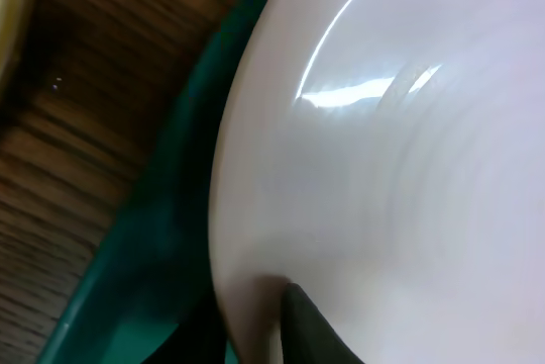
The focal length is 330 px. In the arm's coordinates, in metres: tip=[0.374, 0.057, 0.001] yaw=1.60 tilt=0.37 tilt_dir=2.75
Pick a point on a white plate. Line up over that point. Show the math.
White plate: pixel (393, 196)
Going straight down, the gripper lands at: (251, 299)
Error right in the picture ≈ 0.042 m
Error up in the picture ≈ 0.030 m
Picture right, in the arm's axes = (cos(yaw), sin(yaw)) = (cos(1.60), sin(1.60)) = (-0.029, 1.000)
Picture up, in the arm's axes = (-sin(yaw), cos(yaw)) = (-1.000, -0.029)
Move = error right · picture right + error up · picture up = 0.042 · (-0.029, 1.000) + 0.030 · (-1.000, -0.029) = (-0.031, 0.041) m
Goal = tip + move = (0.374, 0.057) + (-0.031, 0.041) = (0.343, 0.098) m
Length of the move = √((-0.031)² + 0.041²) = 0.051 m
Lined up to begin with (within 0.02 m)? 0.051 ≥ 0.02, so no
